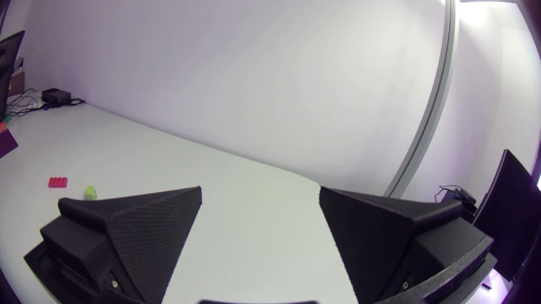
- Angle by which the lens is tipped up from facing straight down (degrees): 68 deg
